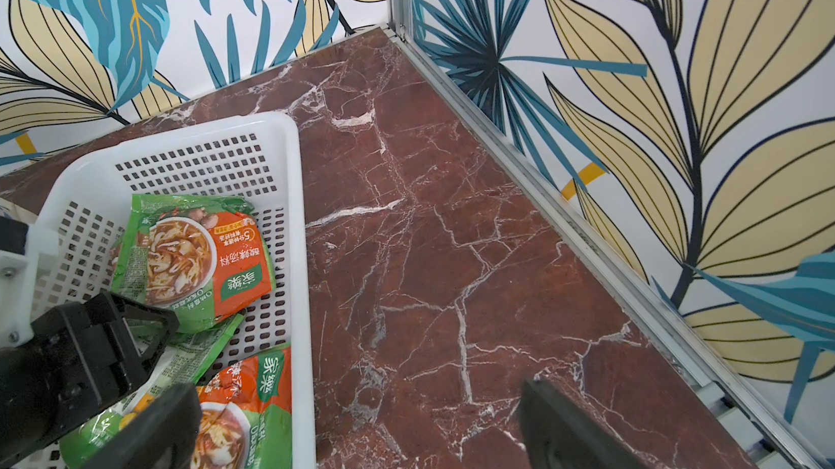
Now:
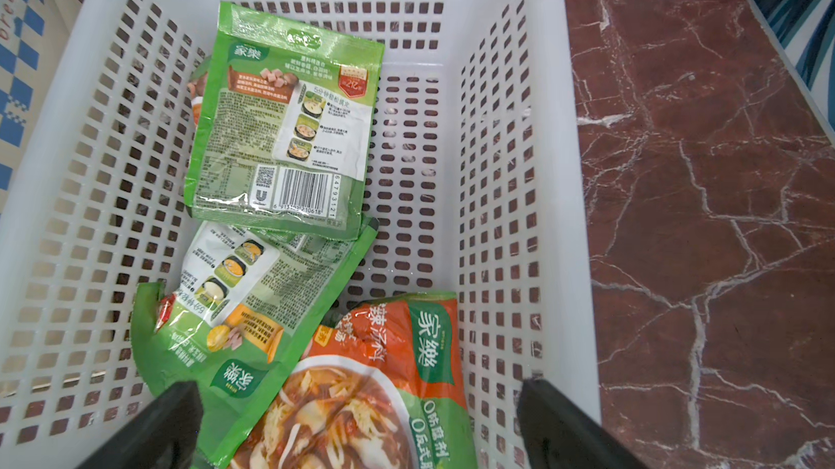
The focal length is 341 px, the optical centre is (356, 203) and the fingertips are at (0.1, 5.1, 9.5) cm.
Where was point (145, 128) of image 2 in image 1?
[76, 285]
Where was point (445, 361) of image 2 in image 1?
[277, 384]
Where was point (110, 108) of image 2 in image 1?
[51, 277]
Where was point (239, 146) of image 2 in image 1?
[144, 280]
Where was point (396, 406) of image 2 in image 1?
[241, 422]
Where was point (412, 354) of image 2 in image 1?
[256, 387]
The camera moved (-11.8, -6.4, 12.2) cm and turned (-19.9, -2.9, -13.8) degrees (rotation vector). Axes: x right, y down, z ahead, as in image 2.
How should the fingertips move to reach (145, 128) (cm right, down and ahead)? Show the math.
Same point in image 1: (76, 285)
Lens distortion: small
Without the rotation = (76, 285) rotated by (19.9, 2.9, 13.8) degrees = (104, 100)
Disparity in x = 104 - 145 = -41 px
Pixels from centre = 104 - 356 = -252 px
Depth = (focal length × move right - pixels from centre × move ahead) / disparity = (341 × (-11.8) - (-252) × 12.2) / (-41) = (-4023.8 - (-3074.4)) / (-41) = -949.4 / (-41) = 23.2 cm
Right of the camera ≈ -14.4 cm
Down from the camera ≈ -4.8 cm
Offset = (right, down, depth) - fingertips = (-14.4, -4.8, 23.2) - (0.1, 5.1, 9.5) = (-14.5, -9.9, 13.7) cm
Is that point where the fingertips would close? no
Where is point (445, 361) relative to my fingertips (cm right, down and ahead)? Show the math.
Same point in image 1: (277, 384)
Lens distortion: small
Without the rotation = (277, 384) rotated by (19.9, 2.9, 13.8) degrees = (279, 232)
Disparity in x = 279 - 445 = -166 px
Pixels from centre = 279 - 356 = -77 px
Depth = (focal length × move right - pixels from centre × move ahead) / disparity = (341 × (-11.8) - (-77) × 12.2) / (-166) = (-4023.8 - (-939.4)) / (-166) = -3084.4 / (-166) = 18.6 cm
Right of the camera ≈ 4.9 cm
Down from the camera ≈ 8.0 cm
Offset = (right, down, depth) - fingertips = (4.9, 8.0, 18.6) - (0.1, 5.1, 9.5) = (4.8, 2.9, 9.1) cm
Is that point where the fingertips would close? no
